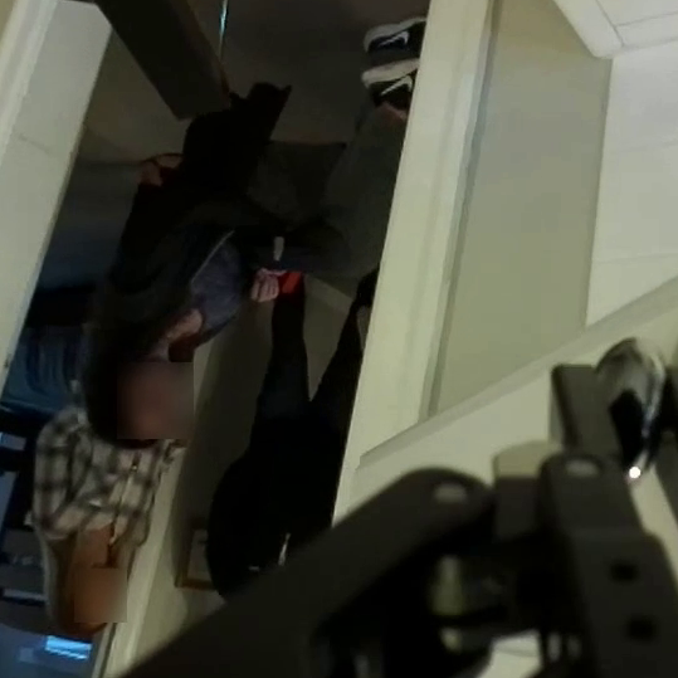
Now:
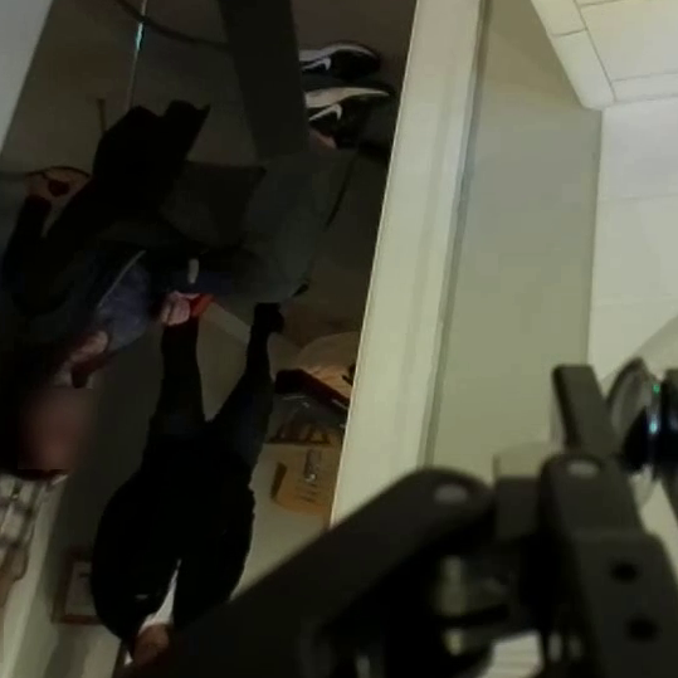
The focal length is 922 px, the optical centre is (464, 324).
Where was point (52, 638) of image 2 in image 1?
[176, 600]
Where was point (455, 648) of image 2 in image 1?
on the gripper
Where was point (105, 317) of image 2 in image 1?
[197, 296]
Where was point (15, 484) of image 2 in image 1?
[134, 456]
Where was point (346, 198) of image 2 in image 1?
hidden
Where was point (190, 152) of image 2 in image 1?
[273, 132]
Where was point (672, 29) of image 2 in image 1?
out of view
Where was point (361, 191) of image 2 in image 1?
hidden
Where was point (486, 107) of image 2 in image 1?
[499, 63]
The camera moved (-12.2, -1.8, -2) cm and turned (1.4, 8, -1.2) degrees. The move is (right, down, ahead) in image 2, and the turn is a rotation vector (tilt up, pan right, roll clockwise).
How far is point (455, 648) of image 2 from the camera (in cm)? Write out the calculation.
In image 1: it moves with the camera, so can't triangulate
Depth by eye: about 12.2 cm
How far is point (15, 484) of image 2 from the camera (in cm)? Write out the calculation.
In image 1: (134, 456)
Lens distortion: small
With the camera's turn undone = (134, 456) rotated by (-1.4, -8, 1.2) degrees = (-25, 479)
Parallax in x = -25 - 15 = -40 px
Pixels from centre = -25 - 464 = -489 px
Depth = (focal length * move right - pixels from centre * move ahead) / parallax = (922 * (-12.2) - (-489) * (-2)) / (-40) = (-11248.4 - 978) / (-40) = -12226.4 / (-40) = 305.7 cm
